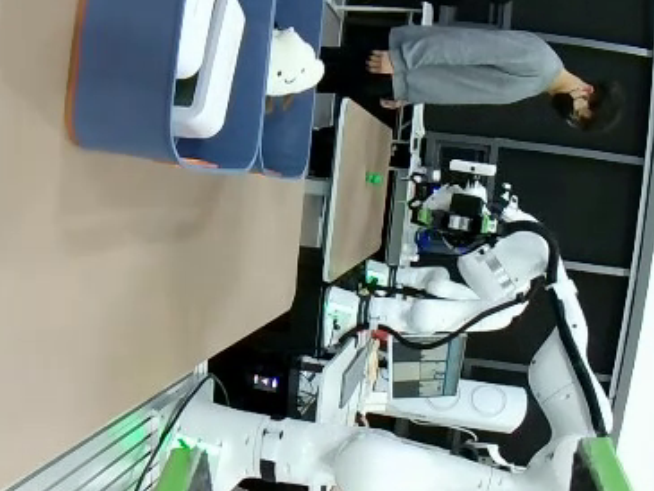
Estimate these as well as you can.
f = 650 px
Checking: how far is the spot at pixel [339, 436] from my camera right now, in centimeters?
104.5cm

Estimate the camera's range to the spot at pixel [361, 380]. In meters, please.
2.577m

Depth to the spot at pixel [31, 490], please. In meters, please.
0.664m

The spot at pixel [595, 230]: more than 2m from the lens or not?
yep

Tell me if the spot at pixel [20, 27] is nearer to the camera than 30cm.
nope

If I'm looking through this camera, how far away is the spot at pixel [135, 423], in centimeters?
91.7cm

